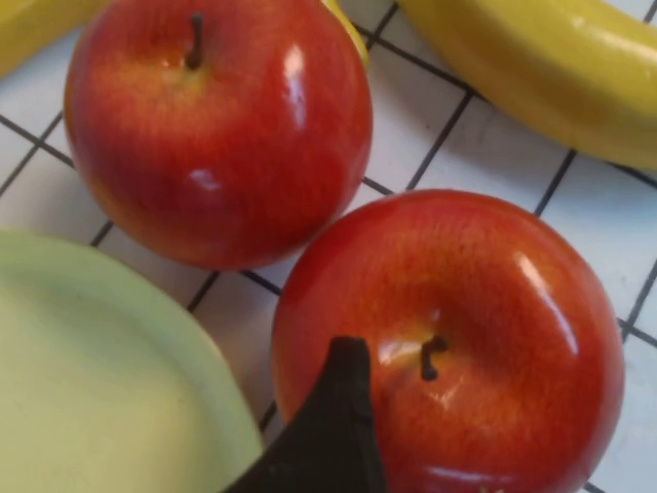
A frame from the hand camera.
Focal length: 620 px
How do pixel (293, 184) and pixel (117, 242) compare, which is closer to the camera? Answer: pixel (293, 184)
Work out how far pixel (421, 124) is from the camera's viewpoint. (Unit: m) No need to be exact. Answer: 0.22
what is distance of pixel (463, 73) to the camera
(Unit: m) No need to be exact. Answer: 0.21
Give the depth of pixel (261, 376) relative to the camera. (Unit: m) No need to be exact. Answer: 0.20
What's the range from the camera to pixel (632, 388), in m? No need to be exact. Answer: 0.19
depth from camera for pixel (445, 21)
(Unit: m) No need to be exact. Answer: 0.20
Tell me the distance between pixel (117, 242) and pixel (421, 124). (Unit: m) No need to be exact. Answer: 0.11
